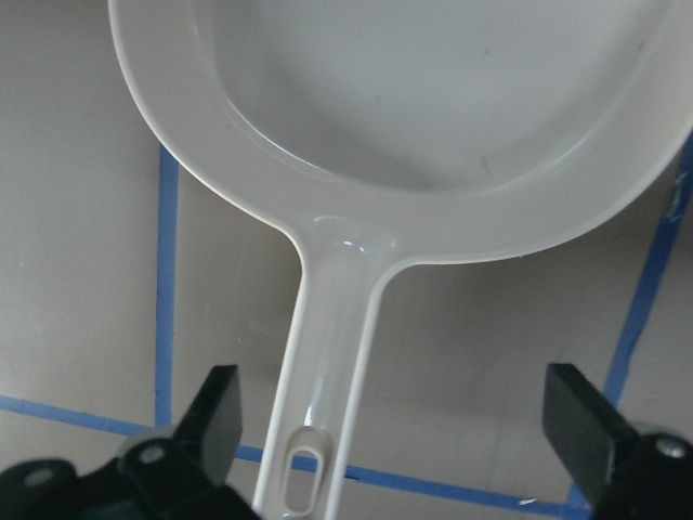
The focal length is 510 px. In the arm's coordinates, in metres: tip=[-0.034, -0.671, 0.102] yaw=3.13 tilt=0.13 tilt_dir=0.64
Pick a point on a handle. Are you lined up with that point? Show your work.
Handle: pixel (348, 260)
Going straight down, the gripper lands at: (402, 280)
Offset right in the picture ≈ -0.022 m
Offset up in the picture ≈ 0.022 m
Picture right, in the arm's axes = (cos(yaw), sin(yaw)) = (cos(3.13), sin(3.13)) = (-1.000, 0.012)
Picture up, in the arm's axes = (-sin(yaw), cos(yaw)) = (-0.012, -1.000)
Move = offset right × picture right + offset up × picture up = -0.022 × (-1.000, 0.012) + 0.022 × (-0.012, -1.000) = (0.022, -0.022) m
Target = tip + move = (-0.034, -0.671) + (0.022, -0.022) = (-0.012, -0.693) m
Length of the move = √(0.022² + (-0.022)²) = 0.031 m
Lined up (within 0.02 m)? 0.031 ≥ 0.02, so no
